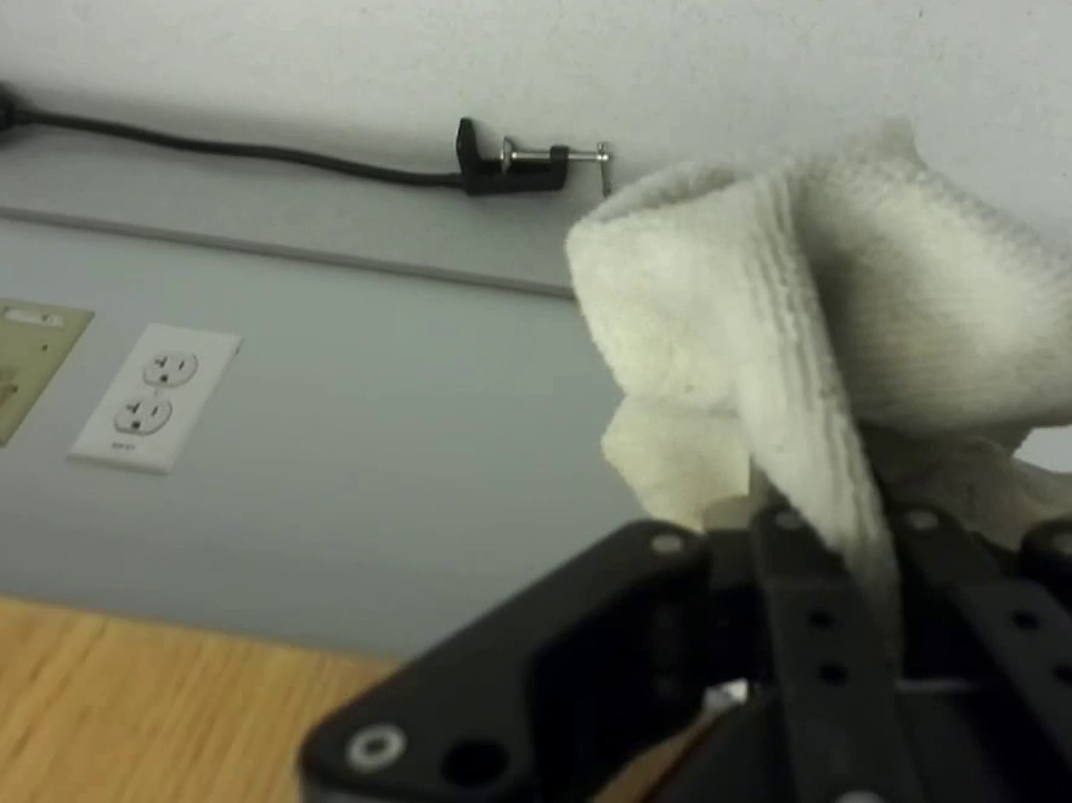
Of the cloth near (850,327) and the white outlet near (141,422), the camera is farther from the white outlet.
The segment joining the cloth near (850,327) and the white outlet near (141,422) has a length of 59.4 centimetres.
